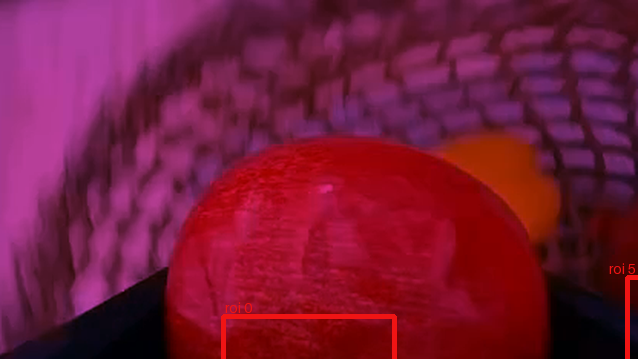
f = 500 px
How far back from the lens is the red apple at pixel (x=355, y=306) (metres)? 0.079
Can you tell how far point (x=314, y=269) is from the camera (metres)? 0.081
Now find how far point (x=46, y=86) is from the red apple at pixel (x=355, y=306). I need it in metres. 0.428
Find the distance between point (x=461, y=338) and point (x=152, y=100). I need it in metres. 0.149
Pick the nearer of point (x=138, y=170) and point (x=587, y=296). point (x=587, y=296)
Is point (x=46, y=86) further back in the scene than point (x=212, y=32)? Yes
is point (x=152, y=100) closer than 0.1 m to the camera No
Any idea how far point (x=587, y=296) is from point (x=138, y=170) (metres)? 0.171
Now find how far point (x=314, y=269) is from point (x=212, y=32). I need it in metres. 0.125
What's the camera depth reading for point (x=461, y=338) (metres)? 0.079
